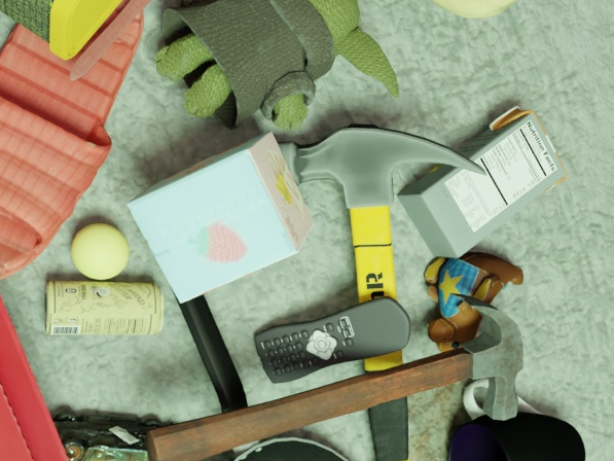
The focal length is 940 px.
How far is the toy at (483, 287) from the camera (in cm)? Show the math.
Edge pixels: (424, 280), (523, 280)
Actual span ~ 8.5 cm
Span in pixels = 523 - 424 = 99 px
Depth = focal length * actual span / span in pixels = 940 * 8.5 / 99 = 80.7 cm
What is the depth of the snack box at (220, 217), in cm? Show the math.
Edge pixels: (150, 251), (298, 185)
Actual span ~ 11.4 cm
Span in pixels = sqrt((298 - 150)**2 + (251 - 185)**2) = 162 px
Depth = focal length * actual span / span in pixels = 940 * 11.4 / 162 = 66.1 cm
